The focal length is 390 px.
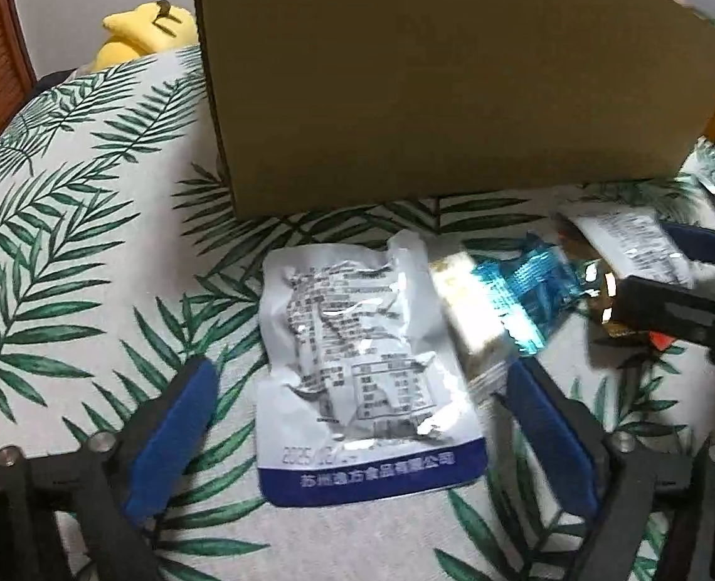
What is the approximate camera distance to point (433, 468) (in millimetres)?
105

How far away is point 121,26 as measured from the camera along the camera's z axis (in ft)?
1.780

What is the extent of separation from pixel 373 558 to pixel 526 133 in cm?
17.3

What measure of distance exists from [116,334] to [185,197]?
0.075m

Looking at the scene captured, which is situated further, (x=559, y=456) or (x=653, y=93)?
(x=653, y=93)

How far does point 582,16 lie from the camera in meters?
0.099

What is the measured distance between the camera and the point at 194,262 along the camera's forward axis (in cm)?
14.6

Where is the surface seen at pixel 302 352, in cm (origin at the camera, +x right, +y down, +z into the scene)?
(-1.6, 1.9, 11.4)

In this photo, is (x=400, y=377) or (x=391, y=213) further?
(x=391, y=213)

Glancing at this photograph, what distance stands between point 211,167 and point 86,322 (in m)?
0.100

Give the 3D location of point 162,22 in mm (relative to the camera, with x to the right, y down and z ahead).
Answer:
(-477, -628, 669)

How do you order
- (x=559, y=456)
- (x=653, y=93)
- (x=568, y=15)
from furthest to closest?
(x=653, y=93), (x=568, y=15), (x=559, y=456)

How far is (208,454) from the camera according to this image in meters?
0.105

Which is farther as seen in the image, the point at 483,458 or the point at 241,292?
the point at 241,292

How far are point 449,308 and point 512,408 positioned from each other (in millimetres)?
39

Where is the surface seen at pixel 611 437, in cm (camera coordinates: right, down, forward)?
(5.6, 3.5, 6.8)

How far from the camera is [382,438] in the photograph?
4.20 inches

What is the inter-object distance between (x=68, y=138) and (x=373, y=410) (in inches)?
10.44

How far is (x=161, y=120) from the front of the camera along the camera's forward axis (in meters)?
0.208

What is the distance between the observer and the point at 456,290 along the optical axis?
12.8 centimetres

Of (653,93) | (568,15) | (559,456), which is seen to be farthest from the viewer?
(653,93)

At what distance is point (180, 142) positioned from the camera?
0.632 ft

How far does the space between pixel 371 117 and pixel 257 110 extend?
4.1cm
